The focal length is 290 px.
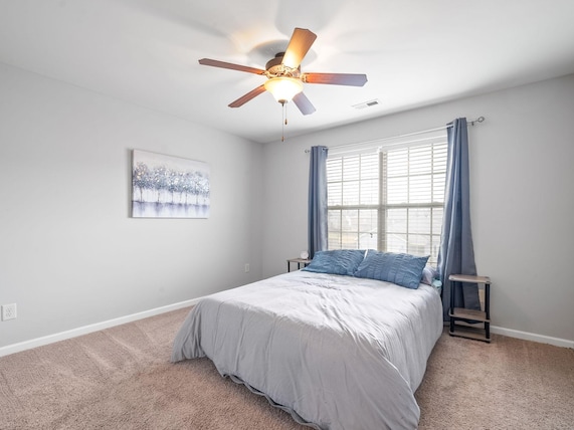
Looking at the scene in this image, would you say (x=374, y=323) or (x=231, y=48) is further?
(x=231, y=48)

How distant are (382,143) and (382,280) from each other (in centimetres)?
178

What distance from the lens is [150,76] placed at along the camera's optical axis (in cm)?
276

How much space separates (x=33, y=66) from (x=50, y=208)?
1267 mm

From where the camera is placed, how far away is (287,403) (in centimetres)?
175

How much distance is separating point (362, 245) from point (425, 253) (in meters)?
0.82

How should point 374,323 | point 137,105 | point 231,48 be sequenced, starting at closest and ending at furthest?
point 374,323 → point 231,48 → point 137,105

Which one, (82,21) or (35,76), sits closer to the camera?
(82,21)

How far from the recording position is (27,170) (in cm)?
273

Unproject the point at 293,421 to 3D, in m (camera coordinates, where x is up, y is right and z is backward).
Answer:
(-1.23, 0.04, -1.72)

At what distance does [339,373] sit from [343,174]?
9.93 ft

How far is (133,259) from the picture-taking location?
347 centimetres

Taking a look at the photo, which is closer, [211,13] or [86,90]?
[211,13]

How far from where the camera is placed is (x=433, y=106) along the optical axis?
10.9 ft

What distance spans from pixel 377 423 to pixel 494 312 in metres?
2.28

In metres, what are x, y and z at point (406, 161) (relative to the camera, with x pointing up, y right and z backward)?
(0.67, 1.51, -3.56)

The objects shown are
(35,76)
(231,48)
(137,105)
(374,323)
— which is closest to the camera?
(374,323)

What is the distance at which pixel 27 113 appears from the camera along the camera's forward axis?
274cm

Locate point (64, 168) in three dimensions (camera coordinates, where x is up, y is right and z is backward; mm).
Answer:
(462, -2187, -2941)

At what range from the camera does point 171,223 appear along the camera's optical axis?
12.5 ft

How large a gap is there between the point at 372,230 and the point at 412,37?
2.33m

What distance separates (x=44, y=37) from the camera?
2.21 meters

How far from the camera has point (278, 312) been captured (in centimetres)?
198
